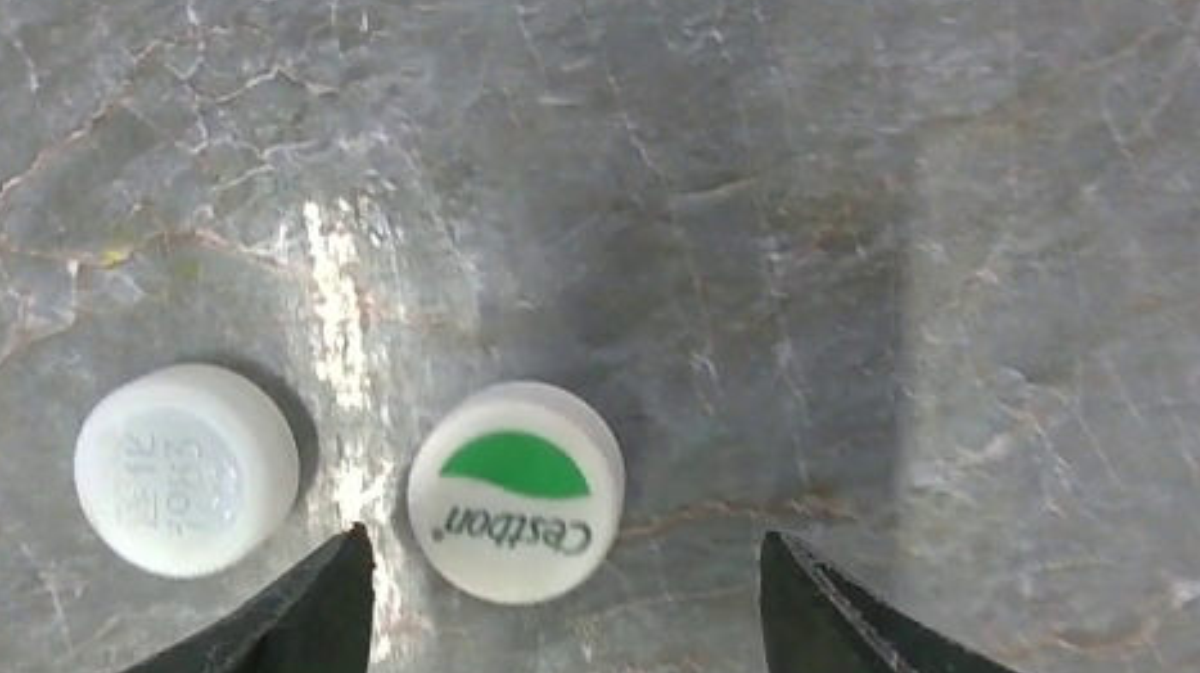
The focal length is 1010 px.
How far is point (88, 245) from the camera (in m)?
0.16
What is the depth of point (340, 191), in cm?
15.1
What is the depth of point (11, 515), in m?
0.17
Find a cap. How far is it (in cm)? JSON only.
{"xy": [183, 461], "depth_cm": 15.3}
